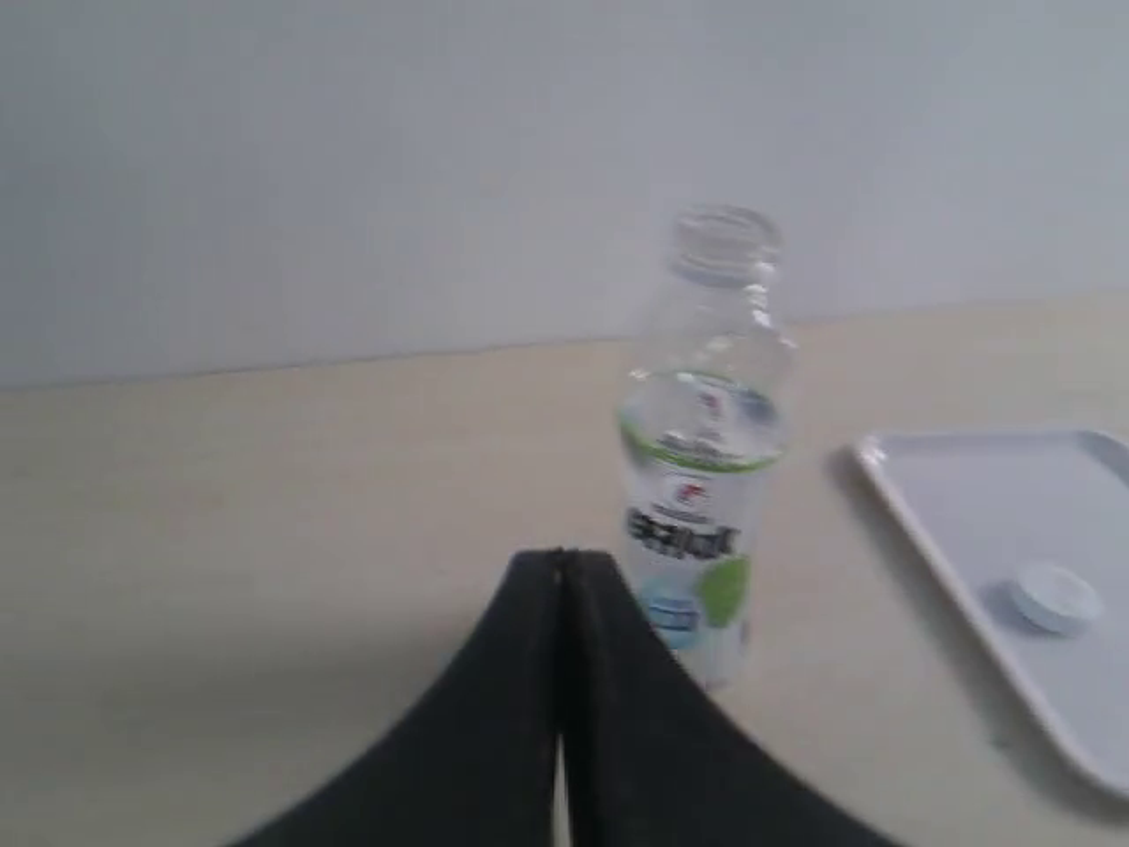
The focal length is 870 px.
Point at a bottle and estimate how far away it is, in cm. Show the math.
Pixel: (702, 457)
Endpoints: (619, 425), (777, 458)
Size in the image = √((777 - 619)² + (458 - 425)²) = 161 px
True size ≈ 6.3 cm
Distance = focal length · true size / size in the image = 870 · 6.3 / 161 = 34.0 cm
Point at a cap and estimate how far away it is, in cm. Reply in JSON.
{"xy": [1054, 600], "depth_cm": 45.7}
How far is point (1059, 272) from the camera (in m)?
0.76
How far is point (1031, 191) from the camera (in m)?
0.71
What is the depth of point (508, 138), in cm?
57.0
